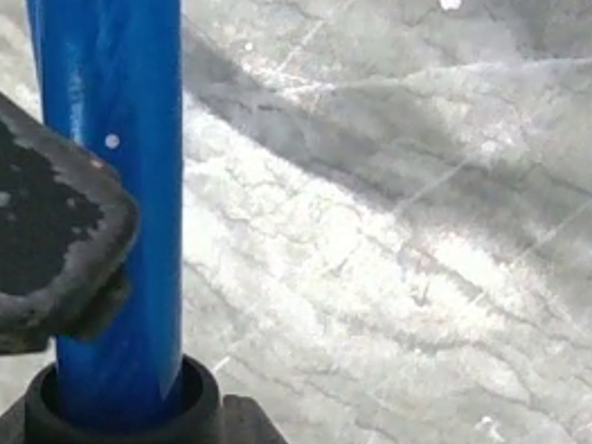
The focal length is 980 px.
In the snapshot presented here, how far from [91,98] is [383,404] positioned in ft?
0.519

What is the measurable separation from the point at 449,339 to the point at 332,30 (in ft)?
0.230

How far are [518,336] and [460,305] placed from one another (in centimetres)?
1.4

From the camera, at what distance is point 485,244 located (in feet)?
0.671

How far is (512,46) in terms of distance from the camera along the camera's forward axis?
0.634 feet

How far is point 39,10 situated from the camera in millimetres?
81

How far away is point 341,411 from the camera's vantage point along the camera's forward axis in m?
0.233

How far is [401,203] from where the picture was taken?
8.38 inches

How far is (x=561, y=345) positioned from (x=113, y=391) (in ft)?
0.429

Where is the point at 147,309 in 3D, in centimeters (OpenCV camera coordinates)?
(-1.4, 0.8, 8.8)

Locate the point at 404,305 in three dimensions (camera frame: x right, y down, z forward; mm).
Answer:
(23, 19, 218)

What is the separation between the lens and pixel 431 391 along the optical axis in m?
0.219

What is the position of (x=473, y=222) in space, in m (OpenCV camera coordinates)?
(0.035, 0.000, 0.205)

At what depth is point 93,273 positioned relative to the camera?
6.3 centimetres

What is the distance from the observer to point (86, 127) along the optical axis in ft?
0.269

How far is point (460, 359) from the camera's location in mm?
213
